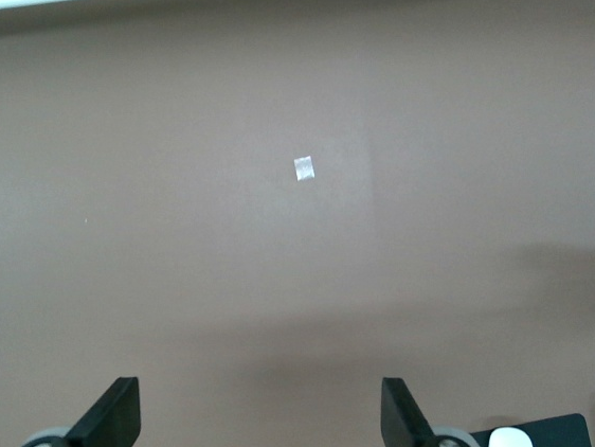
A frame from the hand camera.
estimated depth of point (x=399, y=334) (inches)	22.6
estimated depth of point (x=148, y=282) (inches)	23.2
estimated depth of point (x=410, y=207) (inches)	22.7
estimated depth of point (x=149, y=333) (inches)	23.2
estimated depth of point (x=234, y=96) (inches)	23.2
